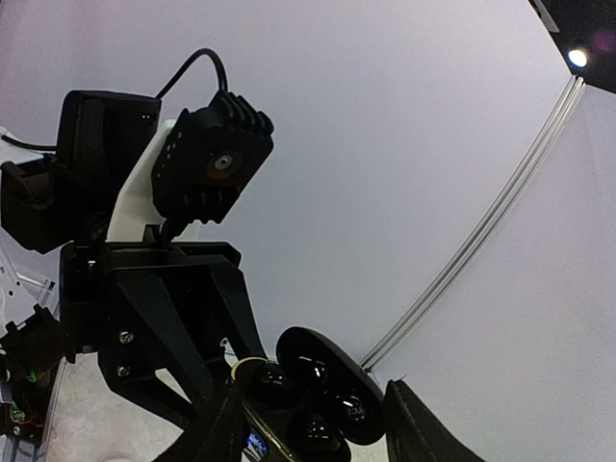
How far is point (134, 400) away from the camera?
121 millimetres

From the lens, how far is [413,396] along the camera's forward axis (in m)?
0.080

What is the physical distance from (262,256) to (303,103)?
10.94 inches

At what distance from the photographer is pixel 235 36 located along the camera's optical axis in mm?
387

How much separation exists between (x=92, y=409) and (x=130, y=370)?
0.400 metres

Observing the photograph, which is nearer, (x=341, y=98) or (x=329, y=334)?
(x=341, y=98)

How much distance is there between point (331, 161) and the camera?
0.529 metres

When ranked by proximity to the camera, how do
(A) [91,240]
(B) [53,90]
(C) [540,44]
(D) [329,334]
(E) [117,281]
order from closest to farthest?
(E) [117,281], (A) [91,240], (B) [53,90], (C) [540,44], (D) [329,334]

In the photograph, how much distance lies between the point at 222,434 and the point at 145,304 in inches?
2.48

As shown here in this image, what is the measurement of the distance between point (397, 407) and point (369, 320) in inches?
28.73

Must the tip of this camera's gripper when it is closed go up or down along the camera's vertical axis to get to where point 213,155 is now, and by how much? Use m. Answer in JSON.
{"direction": "up", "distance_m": 0.079}

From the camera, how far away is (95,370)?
42.2 centimetres

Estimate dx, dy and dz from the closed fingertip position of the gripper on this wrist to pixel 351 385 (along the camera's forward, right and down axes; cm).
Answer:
(0.3, 1.2, -0.3)

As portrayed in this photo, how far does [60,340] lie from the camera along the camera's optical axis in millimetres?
308

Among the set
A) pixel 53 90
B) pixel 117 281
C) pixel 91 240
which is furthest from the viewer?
pixel 53 90

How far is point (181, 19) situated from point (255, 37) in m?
0.106

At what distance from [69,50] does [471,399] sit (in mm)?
953

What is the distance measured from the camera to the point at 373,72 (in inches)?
18.28

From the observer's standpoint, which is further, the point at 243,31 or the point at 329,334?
the point at 329,334

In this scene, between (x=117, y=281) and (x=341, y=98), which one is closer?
(x=117, y=281)

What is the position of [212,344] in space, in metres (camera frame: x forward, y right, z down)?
(0.155, -0.049, 0.058)

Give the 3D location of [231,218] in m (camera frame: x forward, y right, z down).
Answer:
(0.535, -0.129, -0.017)

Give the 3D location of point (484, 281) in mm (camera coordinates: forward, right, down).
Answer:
(672, 400, 119)

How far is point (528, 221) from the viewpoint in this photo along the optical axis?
0.616 meters

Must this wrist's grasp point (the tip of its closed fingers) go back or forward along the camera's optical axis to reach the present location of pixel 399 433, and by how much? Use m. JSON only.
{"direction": "back", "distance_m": 0.017}

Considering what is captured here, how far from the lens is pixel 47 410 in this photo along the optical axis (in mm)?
313

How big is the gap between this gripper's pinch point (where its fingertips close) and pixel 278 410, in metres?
0.013
